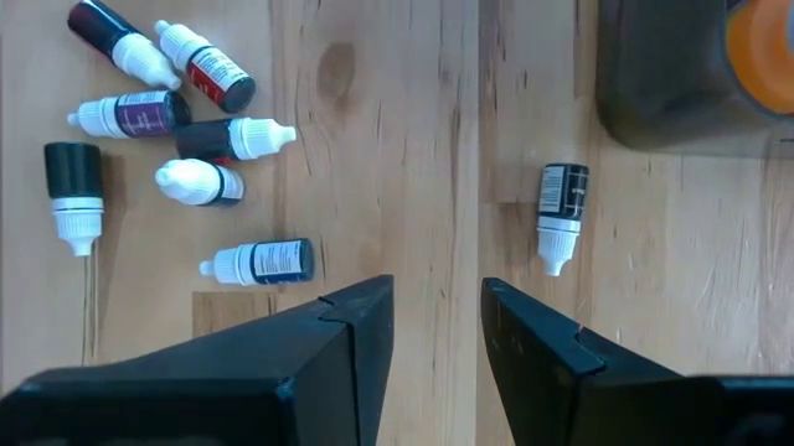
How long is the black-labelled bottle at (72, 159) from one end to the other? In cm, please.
4.9 centimetres
